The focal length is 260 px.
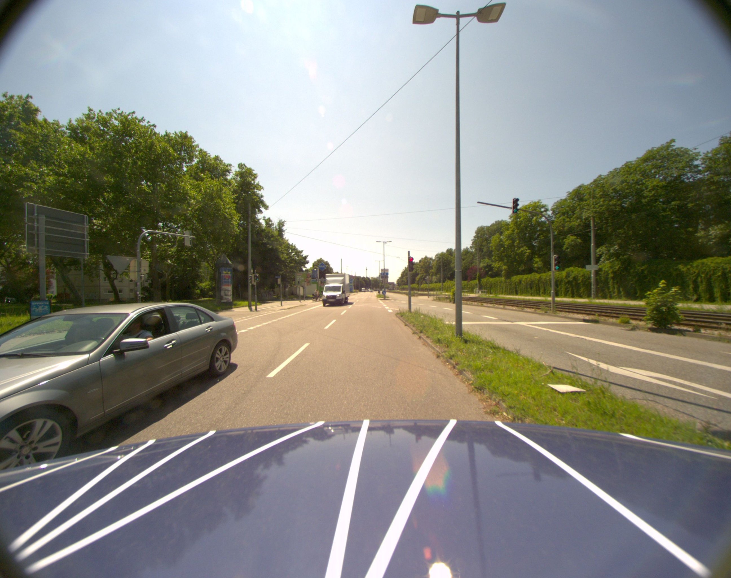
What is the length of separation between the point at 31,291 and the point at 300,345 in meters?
87.0

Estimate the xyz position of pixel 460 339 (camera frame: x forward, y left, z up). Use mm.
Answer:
(6521, -2374, -1218)

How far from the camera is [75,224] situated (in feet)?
44.7

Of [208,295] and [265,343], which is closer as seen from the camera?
[265,343]

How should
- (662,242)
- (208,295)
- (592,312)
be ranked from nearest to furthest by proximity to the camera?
1. (592,312)
2. (662,242)
3. (208,295)

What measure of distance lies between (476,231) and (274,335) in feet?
208

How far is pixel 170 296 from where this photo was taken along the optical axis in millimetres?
46966

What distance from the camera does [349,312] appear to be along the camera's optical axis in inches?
717

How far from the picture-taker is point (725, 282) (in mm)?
16058

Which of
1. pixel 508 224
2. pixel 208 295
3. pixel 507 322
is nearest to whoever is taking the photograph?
pixel 507 322

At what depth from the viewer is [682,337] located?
793cm

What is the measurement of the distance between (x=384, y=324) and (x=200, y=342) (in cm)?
855

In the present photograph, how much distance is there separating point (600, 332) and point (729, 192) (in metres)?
24.9

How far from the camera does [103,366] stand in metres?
2.81

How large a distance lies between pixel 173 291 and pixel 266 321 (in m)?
49.2

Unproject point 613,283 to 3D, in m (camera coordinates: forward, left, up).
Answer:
(23.11, -22.22, 0.72)

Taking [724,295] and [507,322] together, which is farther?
[724,295]

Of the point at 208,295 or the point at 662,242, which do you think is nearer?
the point at 662,242

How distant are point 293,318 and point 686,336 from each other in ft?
53.3

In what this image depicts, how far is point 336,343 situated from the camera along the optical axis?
26.4ft

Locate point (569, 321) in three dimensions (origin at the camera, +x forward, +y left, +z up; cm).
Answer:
(1229, -970, -141)

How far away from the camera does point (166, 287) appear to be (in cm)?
5171

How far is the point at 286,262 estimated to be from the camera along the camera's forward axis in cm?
5267
